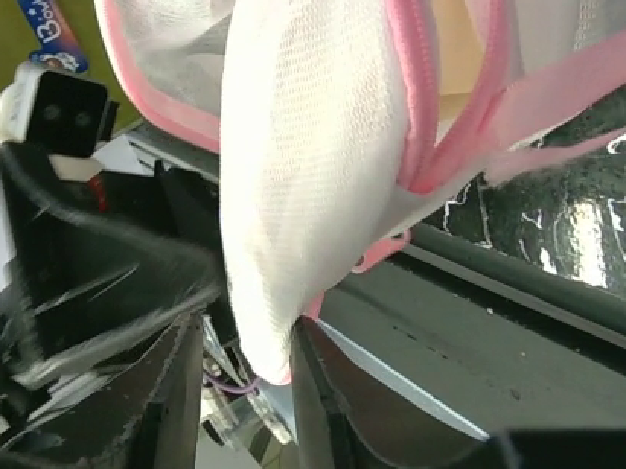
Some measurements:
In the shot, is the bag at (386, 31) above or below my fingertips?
The bag at (386, 31) appears above the fingertips in the shot.
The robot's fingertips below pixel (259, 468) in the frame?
No.
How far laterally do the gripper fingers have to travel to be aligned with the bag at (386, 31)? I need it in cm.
It comes to 2.5 cm to the right.
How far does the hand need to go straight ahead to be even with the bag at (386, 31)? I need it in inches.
Something like 0.6 in.
